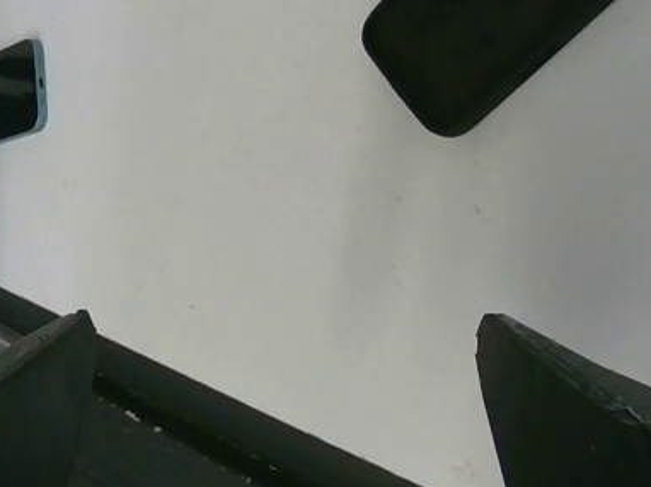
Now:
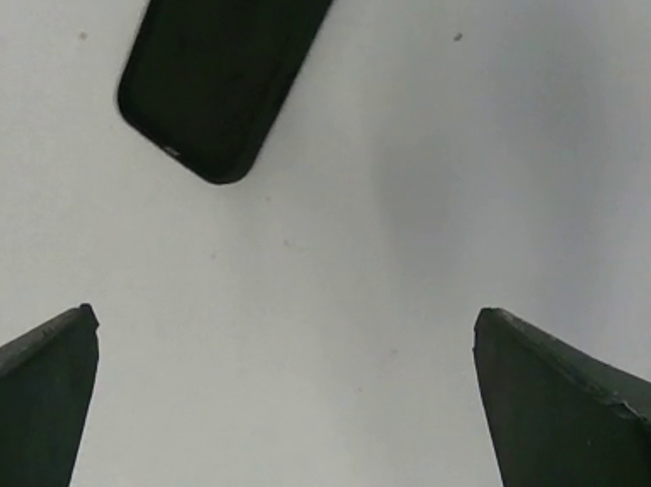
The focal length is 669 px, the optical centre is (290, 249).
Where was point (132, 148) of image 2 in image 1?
[358, 76]
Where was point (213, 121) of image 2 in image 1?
[450, 75]
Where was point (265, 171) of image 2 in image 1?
[483, 136]
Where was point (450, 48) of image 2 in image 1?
out of view
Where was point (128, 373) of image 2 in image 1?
[272, 278]
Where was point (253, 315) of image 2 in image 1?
[416, 264]
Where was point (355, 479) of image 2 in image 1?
[457, 445]
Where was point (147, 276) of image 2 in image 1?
[326, 196]
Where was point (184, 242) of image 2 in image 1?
[376, 177]
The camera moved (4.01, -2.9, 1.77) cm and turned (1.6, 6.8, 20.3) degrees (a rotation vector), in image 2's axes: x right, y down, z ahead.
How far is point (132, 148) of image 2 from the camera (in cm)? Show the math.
Match in image 1: (358, 76)
Lens distortion: small
Corrected for the turn = (358, 76) rotated by (-1.6, -6.8, -20.3) degrees = (219, 97)
Parallax in x = 219 − 132 = 87 px
Pixels from centre = 219 − 290 = -71 px
Depth = (focal length × move right − pixels from centre × move ahead) ÷ parallax = (669 × 4.01 − (-71) × 1.77) ÷ 87 = (2682.69 − (-125.67)) ÷ 87 = 2808.36 ÷ 87 = 32.3 cm
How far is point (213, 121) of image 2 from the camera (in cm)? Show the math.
Match in image 1: (450, 75)
Lens distortion: small
Corrected for the turn = (450, 75) rotated by (-1.6, -6.8, -20.3) degrees = (304, 67)
Parallax in x = 304 − 213 = 91 px
Pixels from centre = 304 − 290 = 14 px
Depth = (focal length × move right − pixels from centre × move ahead) ÷ parallax = (669 × 4.01 − 14 × 1.77) ÷ 91 = (2682.69 − 24.78) ÷ 91 = 2657.91 ÷ 91 = 29.2 cm
